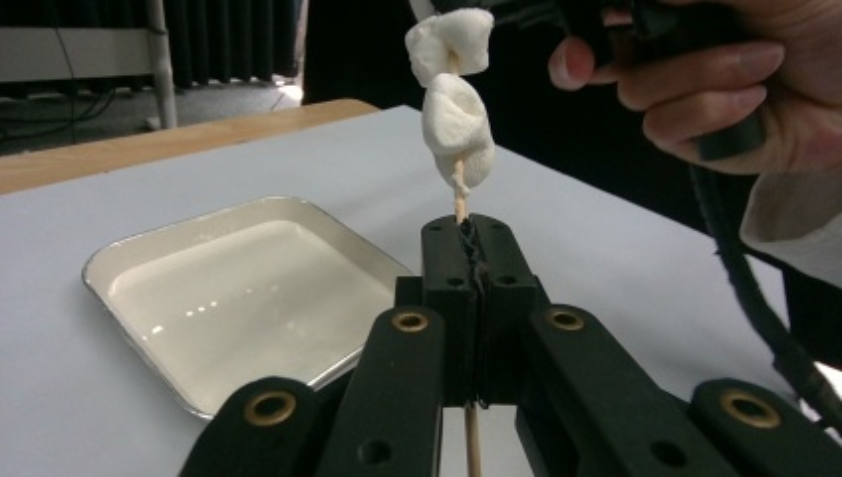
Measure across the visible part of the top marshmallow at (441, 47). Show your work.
Real size ≈ 2.1 cm
Opposite edges: (410, 56), (489, 35)
Size in the image = √((489 - 410)² + (56 - 35)²) = 82 px
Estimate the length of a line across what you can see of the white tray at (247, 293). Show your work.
Real size ≈ 15.4 cm
Opposite edges: (128, 339), (393, 262)
Size in the image = √((393 - 128)² + (339 - 262)²) = 276 px
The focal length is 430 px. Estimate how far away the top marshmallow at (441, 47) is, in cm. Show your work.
Distance = focal length · real size / size in the image = 430 · 2.1 / 82 = 11.0 cm
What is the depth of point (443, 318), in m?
0.08
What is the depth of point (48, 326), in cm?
22.0
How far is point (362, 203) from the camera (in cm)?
38.5
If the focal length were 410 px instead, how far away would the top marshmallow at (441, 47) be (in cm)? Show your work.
Distance = focal length · real size / size in the image = 410 · 2.1 / 82 = 10.5 cm
